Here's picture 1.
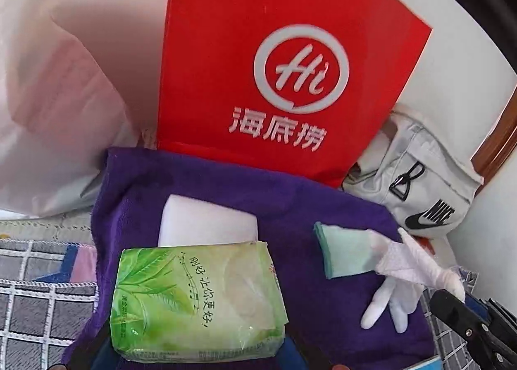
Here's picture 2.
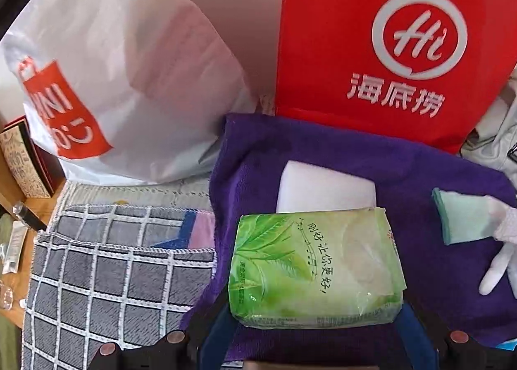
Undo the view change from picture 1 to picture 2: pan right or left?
right
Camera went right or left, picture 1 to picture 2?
left
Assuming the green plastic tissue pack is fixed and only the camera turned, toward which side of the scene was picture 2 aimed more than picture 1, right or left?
left
